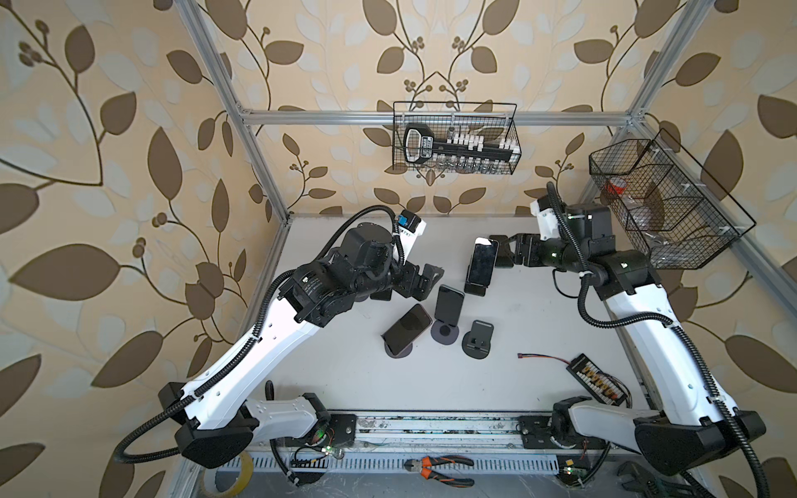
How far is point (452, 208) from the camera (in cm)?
124.7
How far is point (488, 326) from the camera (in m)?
0.826
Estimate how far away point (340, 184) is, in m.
1.159
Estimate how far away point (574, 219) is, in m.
0.525
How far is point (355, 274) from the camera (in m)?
0.442
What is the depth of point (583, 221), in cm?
51.8
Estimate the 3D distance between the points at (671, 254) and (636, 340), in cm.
32.6
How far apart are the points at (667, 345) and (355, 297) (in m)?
0.433
